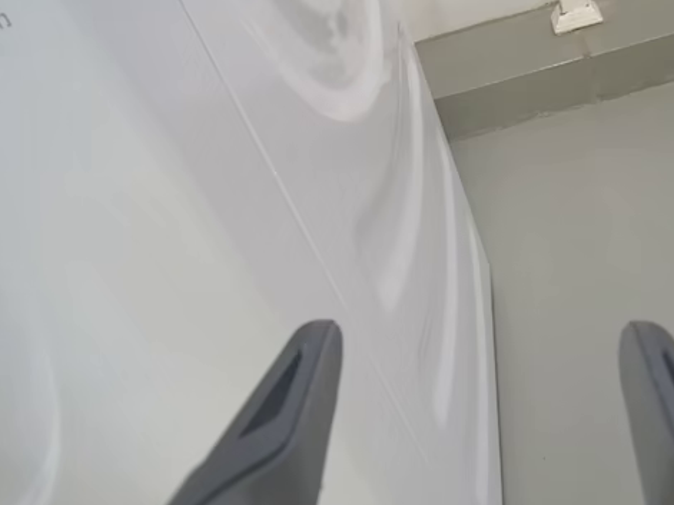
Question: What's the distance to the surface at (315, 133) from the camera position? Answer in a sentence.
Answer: The depth is 11.8 inches.

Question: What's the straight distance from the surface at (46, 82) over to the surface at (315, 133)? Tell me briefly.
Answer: Estimated: 5.1 inches.

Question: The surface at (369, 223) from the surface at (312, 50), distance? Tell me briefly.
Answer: 3.4 inches or so.

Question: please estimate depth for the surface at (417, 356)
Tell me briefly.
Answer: Maybe 14.8 inches.

